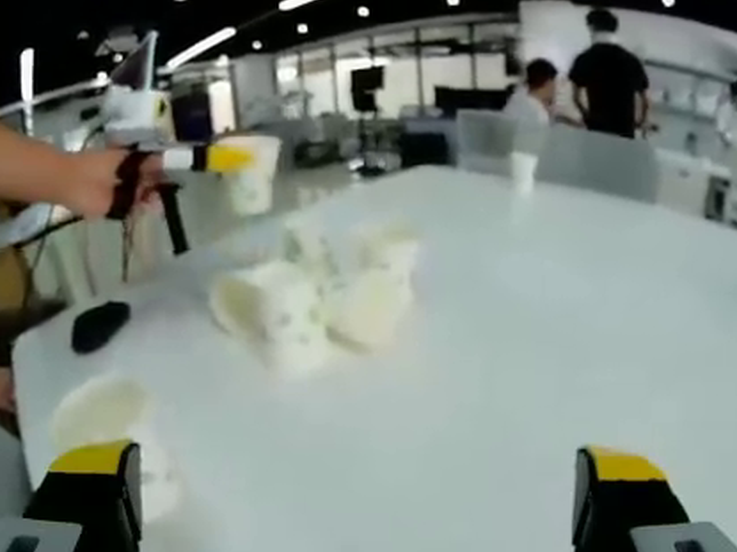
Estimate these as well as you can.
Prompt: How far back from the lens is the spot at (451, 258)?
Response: around 519 millimeters

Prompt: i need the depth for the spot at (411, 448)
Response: around 239 millimeters

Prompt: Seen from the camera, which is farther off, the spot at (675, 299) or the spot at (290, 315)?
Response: the spot at (675, 299)

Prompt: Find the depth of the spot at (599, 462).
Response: around 82 millimeters

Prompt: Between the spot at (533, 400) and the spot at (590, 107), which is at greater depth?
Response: the spot at (590, 107)

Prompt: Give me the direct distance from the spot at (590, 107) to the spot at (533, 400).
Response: around 2278 millimeters

